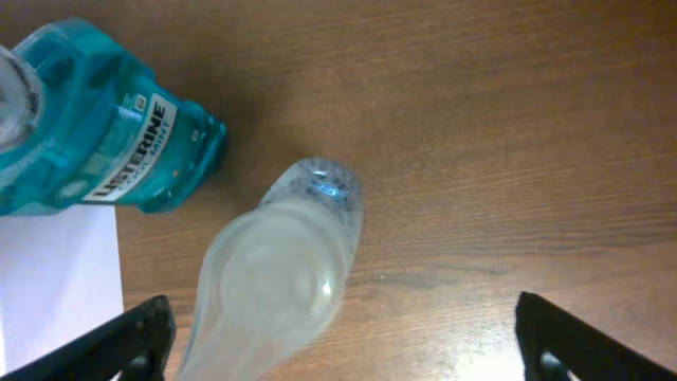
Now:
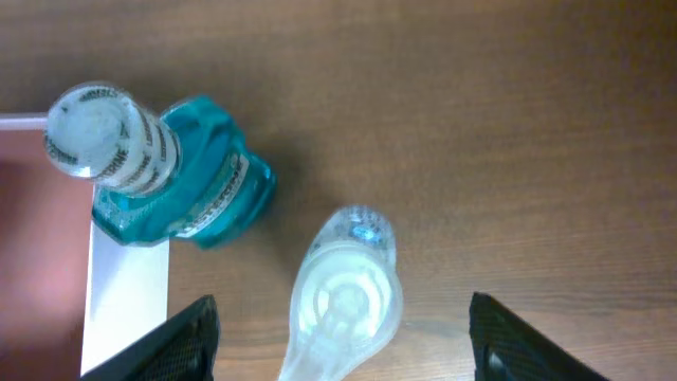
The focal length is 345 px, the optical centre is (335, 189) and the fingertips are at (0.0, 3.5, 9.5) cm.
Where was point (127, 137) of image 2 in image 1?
out of view
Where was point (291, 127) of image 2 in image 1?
[240, 67]
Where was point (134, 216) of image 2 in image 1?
[4, 177]
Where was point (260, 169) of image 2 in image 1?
[198, 116]
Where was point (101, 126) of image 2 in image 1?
out of view
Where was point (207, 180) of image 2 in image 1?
[102, 129]
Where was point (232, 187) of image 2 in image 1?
[154, 138]
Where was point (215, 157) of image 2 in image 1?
[107, 99]
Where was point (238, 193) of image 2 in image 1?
[168, 144]
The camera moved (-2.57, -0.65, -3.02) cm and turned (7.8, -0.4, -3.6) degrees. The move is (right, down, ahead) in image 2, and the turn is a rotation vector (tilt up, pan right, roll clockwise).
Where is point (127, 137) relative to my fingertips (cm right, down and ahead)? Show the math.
In image 1: out of view, so can't triangulate
Estimated depth ≈ 10.8 cm
Right of the camera = (x - centre x) · depth / focal length = (127 - 335) · 10.8 / 345 = -6.5 cm
Down from the camera = (y - centre y) · depth / focal length = (137 - 189) · 10.8 / 345 = -1.6 cm
Offset = (right, down, depth) - fingertips = (-6.5, -1.6, 10.8) - (0.0, 3.5, 9.5) = (-6.5, -5.1, 1.3) cm
Between the fingers? no
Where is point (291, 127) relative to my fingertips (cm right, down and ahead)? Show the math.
In image 1: (240, 67)
Lens distortion: small
With the camera's turn undone = (240, 67) rotated by (-7.8, 0.4, 3.6) degrees = (252, 113)
Disparity in x = 252 - 291 = -39 px
Pixels from centre = 252 - 335 = -83 px
Depth = (focal length · move right - pixels from centre · move ahead) / disparity = (345 · (-2.57) - (-83) · (-3.02)) / (-39) = (-886.65 - 250.66) / (-39) = -1137.31 / (-39) = 29.2 cm
Right of the camera = (x - centre x) · depth / focal length = (291 - 335) · 29.2 / 345 = -3.7 cm
Down from the camera = (y - centre y) · depth / focal length = (127 - 189) · 29.2 / 345 = -5.2 cm
Offset = (right, down, depth) - fingertips = (-3.7, -5.2, 29.2) - (0.0, 3.5, 9.5) = (-3.7, -8.7, 19.7) cm
Between the fingers? no
